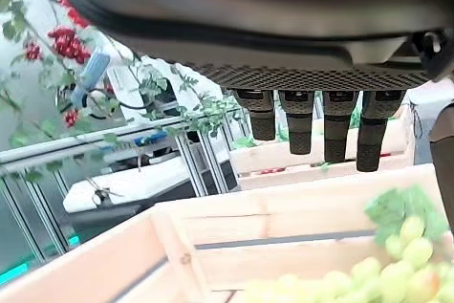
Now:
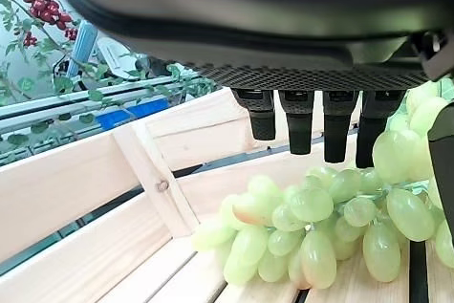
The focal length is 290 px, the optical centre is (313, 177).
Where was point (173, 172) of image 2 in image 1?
[195, 246]
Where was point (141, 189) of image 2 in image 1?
[166, 260]
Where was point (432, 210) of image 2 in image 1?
out of view
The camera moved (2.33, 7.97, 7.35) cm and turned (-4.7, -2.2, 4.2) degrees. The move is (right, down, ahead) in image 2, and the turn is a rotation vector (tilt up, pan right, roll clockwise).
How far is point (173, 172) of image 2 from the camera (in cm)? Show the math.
In image 1: (195, 246)
Lens distortion: small
Without the rotation = (195, 246) rotated by (4.7, 2.2, -4.2) degrees = (214, 228)
Parallax in y = 228 − 172 = 56 px
Pixels from centre = 228 − 177 = 51 px
Depth = (focal length × move down − pixels from centre × move ahead) / parallax = (290 × 7.97 − 51 × 7.35) / 56 = (2311.3 − 374.85) / 56 = 1936.45 / 56 = 34.6 cm
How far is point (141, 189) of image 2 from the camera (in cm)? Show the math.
In image 1: (166, 260)
Lens distortion: small
Without the rotation = (166, 260) rotated by (4.7, 2.2, -4.2) degrees = (188, 243)
Parallax in y = 243 − 189 = 54 px
Pixels from centre = 243 − 177 = 66 px
Depth = (focal length × move down − pixels from centre × move ahead) / parallax = (290 × 7.97 − 66 × 7.35) / 54 = (2311.3 − 485.1) / 54 = 1826.2 / 54 = 33.8 cm
